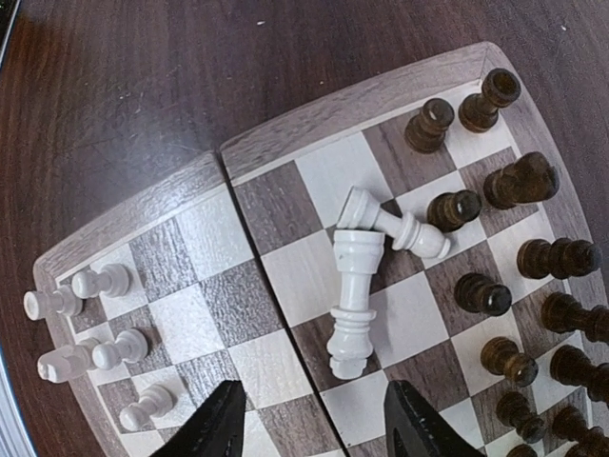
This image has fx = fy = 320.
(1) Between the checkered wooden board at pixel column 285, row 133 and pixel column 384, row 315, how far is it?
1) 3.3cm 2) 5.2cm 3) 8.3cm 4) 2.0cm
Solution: 3)
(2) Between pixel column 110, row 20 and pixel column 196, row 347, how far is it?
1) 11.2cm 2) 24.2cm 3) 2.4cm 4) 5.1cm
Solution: 2)
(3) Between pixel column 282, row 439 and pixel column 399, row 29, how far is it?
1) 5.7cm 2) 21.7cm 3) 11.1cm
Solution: 2)
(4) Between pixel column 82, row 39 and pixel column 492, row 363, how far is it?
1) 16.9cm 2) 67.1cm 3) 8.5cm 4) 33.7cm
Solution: 4)
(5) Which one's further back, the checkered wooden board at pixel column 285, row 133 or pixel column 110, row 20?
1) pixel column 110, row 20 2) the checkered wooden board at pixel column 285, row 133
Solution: 1)
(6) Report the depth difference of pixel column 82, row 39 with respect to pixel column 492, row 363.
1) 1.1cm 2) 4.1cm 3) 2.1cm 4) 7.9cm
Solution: 4)
